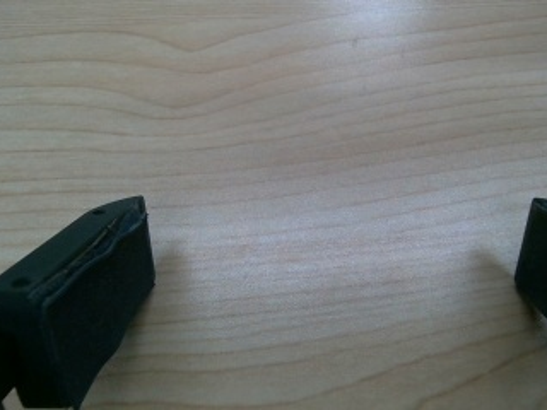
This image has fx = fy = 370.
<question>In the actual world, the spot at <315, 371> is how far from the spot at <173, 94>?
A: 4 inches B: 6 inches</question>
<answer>A</answer>
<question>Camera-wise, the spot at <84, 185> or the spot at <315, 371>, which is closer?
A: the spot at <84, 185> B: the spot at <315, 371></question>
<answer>B</answer>
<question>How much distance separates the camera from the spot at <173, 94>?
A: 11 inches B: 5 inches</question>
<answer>B</answer>
